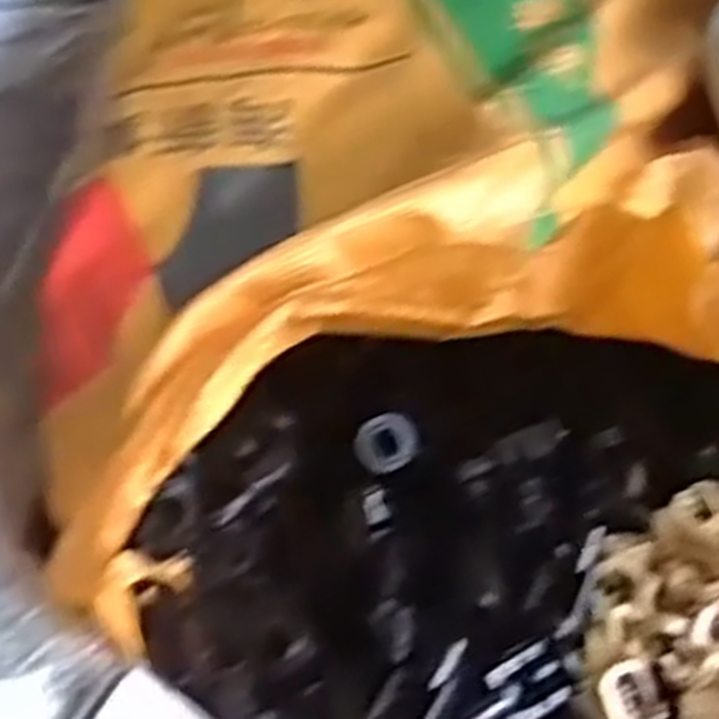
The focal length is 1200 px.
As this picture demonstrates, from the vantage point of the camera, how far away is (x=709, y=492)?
21.23 inches

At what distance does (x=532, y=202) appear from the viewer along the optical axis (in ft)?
1.759

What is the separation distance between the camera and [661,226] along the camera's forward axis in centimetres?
48.5

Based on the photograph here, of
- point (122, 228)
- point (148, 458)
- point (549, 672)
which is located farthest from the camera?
point (122, 228)

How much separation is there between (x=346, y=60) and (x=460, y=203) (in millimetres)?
219

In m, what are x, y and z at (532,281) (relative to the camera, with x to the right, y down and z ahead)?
(0.075, -0.034, 0.517)

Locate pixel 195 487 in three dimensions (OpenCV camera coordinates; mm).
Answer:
(-76, 60, 587)

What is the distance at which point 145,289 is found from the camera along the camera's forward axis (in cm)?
61.5

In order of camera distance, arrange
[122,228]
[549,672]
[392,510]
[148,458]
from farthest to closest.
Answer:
[122,228] → [392,510] → [549,672] → [148,458]

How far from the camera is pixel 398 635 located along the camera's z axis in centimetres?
50.2

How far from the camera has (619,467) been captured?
565mm

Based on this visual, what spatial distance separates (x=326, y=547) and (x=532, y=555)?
0.101 metres

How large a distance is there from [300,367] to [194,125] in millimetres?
161

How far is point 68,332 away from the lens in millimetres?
620

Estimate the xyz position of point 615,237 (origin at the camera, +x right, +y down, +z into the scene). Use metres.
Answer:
(0.108, -0.051, 0.497)

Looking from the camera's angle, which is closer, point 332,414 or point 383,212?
point 383,212

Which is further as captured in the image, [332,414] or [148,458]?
[332,414]

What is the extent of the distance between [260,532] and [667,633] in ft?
0.659

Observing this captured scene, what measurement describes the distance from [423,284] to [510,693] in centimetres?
16.4

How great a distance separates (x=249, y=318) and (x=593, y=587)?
0.182 metres

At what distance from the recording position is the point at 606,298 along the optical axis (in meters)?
0.522

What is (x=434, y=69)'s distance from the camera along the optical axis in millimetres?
693

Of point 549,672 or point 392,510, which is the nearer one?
point 549,672
